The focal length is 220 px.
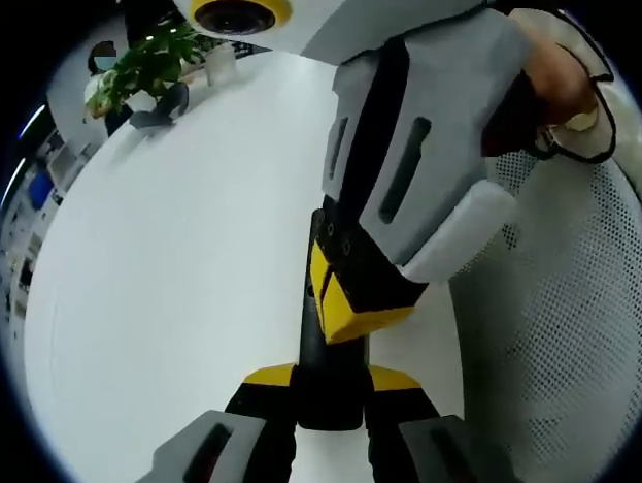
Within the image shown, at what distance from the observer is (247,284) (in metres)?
0.15

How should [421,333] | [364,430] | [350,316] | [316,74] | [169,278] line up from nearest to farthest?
[350,316], [364,430], [421,333], [169,278], [316,74]

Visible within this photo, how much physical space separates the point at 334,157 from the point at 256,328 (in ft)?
0.39

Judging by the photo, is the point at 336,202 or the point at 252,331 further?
the point at 252,331

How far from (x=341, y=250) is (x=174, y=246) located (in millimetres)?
180

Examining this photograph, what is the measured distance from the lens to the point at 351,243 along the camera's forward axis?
68mm

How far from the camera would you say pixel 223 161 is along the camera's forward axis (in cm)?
23.7

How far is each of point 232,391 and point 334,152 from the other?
15.3 cm

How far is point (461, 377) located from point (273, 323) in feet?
0.45

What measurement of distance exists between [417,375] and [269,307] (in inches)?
4.38

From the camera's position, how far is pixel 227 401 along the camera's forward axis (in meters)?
0.11

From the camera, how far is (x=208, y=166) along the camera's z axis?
0.772ft

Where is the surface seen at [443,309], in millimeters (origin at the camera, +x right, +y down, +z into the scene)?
(88, 48, 134)

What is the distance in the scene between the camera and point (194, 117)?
348mm

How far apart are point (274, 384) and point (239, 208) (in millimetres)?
158

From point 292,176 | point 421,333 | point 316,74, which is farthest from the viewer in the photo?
point 316,74

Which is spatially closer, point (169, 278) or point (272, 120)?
point (169, 278)

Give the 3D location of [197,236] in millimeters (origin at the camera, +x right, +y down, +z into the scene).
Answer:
(-115, -6, 179)

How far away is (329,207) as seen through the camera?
0.285ft

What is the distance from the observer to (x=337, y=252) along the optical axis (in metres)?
0.08

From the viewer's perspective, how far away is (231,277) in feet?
0.52

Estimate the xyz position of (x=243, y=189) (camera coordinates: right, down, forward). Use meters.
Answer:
(-0.078, -0.053, 0.206)

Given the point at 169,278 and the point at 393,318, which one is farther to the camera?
the point at 169,278
